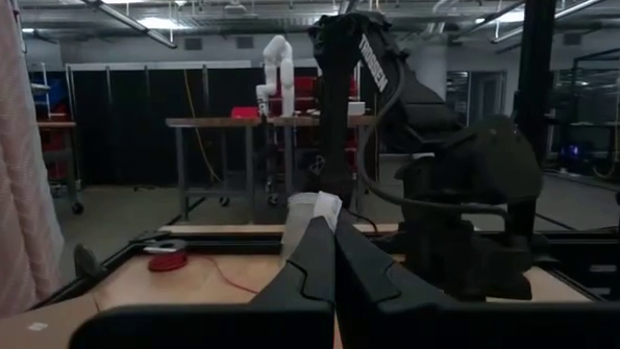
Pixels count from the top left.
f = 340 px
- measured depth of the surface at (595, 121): 4.46 m
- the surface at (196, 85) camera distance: 4.58 m
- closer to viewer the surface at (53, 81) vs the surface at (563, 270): The surface at (563, 270)
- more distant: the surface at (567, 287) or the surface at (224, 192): The surface at (224, 192)
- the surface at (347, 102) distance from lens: 0.58 m
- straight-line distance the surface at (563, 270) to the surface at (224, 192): 3.01 m
